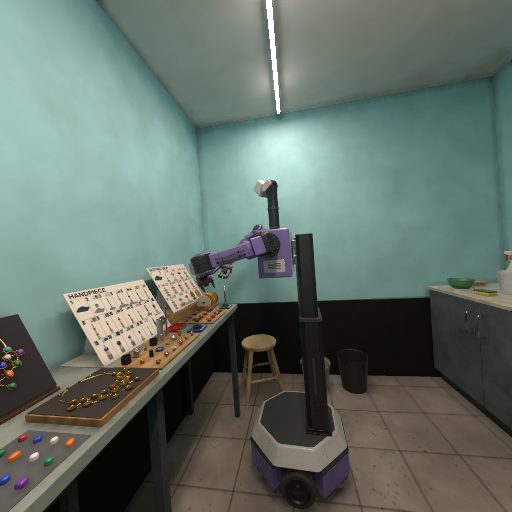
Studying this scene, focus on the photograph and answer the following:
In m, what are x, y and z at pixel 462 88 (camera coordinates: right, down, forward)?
(1.731, -1.404, 1.779)

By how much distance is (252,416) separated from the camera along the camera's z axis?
1.551 meters

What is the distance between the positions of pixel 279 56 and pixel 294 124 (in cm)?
61.9

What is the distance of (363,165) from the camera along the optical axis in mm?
1916

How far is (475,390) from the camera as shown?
1419 mm

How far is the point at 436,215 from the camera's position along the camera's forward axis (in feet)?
5.997

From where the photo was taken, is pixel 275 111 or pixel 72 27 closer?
pixel 72 27

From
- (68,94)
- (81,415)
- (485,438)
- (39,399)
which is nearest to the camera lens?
(81,415)

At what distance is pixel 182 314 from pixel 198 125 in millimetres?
1854

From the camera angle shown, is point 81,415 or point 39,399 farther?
point 39,399

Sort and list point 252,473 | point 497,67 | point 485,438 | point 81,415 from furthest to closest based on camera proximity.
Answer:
point 497,67
point 485,438
point 252,473
point 81,415

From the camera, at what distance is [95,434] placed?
453 millimetres

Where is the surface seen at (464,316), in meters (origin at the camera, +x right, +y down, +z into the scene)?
(1.441, 0.418, 1.467)

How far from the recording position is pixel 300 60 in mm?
1474

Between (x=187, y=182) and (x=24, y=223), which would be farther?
(x=187, y=182)

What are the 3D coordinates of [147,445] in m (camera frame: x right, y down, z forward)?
(-0.611, 1.067, 1.195)

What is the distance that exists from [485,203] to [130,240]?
269.6cm

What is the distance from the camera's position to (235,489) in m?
1.074

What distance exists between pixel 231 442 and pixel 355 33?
267.6cm

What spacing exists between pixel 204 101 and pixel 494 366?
2.758m

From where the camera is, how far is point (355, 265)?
1.942m

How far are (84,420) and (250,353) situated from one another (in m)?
1.318

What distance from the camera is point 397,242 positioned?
1.882 meters
